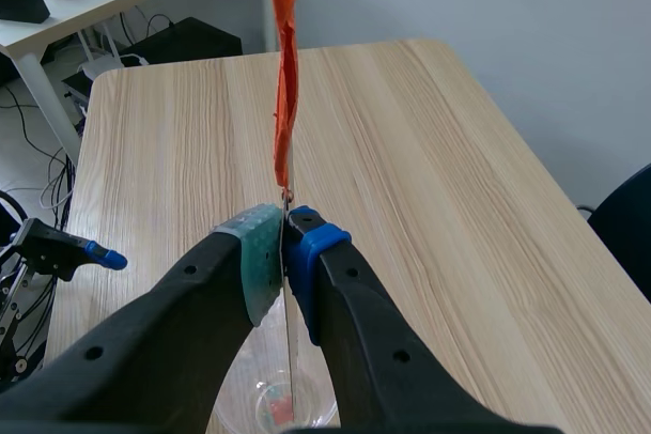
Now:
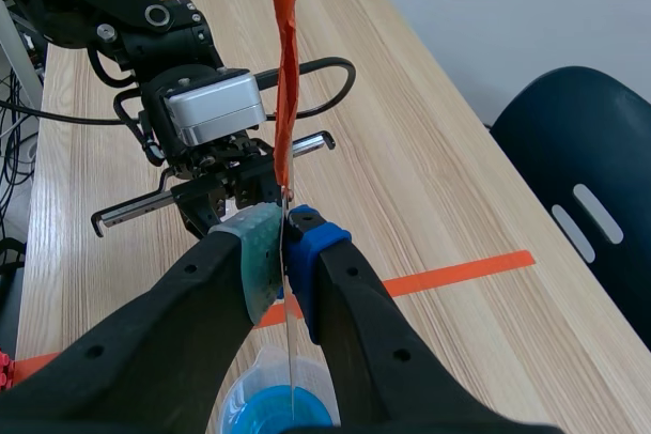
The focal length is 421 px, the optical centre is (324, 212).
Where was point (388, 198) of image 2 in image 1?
[475, 348]
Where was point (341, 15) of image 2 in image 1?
[402, 84]
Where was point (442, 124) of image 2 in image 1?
[537, 229]
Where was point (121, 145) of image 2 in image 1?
[148, 280]
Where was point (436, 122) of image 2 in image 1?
[530, 226]
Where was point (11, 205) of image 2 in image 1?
hidden
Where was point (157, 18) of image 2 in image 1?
moved
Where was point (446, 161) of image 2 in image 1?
[547, 286]
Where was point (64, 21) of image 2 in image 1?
moved
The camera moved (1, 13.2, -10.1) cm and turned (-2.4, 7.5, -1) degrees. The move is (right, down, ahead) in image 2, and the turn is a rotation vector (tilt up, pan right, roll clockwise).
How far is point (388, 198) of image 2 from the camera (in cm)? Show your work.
Same point in image 1: (475, 348)
Lens distortion: small
Without the rotation = (475, 348) rotated by (2.4, -7.5, 1) degrees = (412, 326)
Parallax in y = 326 - 198 = 128 px
Pixels from centre = 326 - 212 = 114 px
Depth = (focal length * move down - pixels from centre * move ahead) / parallax = (421 * 13.2 - 114 * (-10.1)) / 128 = (5557.2 - (-1151.4)) / 128 = 6708.6 / 128 = 52.4 cm
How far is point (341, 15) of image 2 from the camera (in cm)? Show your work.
Same point in image 1: (402, 84)
Lens distortion: small
Without the rotation = (402, 84) rotated by (2.4, -7.5, 1) degrees = (349, 68)
Parallax in y = 68 - 15 = 53 px
Pixels from centre = 68 - 212 = -144 px
Depth = (focal length * move down - pixels from centre * move ahead) / parallax = (421 * 13.2 - (-144) * (-10.1)) / 53 = (5557.2 - 1454.4) / 53 = 4102.8 / 53 = 77.4 cm
